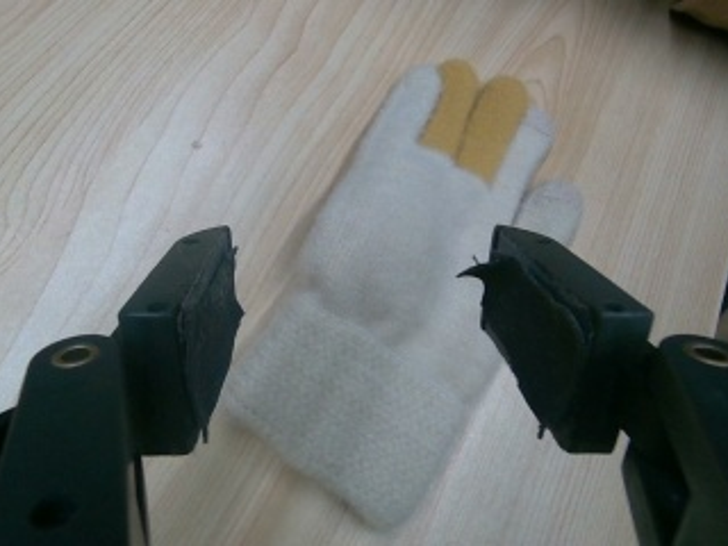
**Question:** Between point (522, 265) and point (710, 494), which is at greater depth? Use a full sentence.
**Answer:** Comparing how far point (522, 265) and point (710, 494) are from the camera, the farther is point (522, 265).

**Question:** What's the distance to point (360, 449) from the camera position? No need to be exact. Use a full sentence.
**Answer:** In camera coordinates, point (360, 449) has a depth of 16 cm.

**Question:** Do you think point (547, 233) or point (720, 144) is closer to the camera? Use a full sentence.
**Answer:** Of the two, point (547, 233) and point (720, 144), the one nearest the camera is point (547, 233).

**Question:** checking depth order, point (155, 244) or point (392, 53) nearer the camera? Use a full sentence.
**Answer:** Of point (155, 244) and point (392, 53), the one in front from the camera's view is point (155, 244).

**Question:** For the log: distance between point (710, 494) and point (522, 265)? No need to be exact. Use a full sentence.
**Answer:** A string stretched from point (710, 494) to point (522, 265) would measure 5 cm.

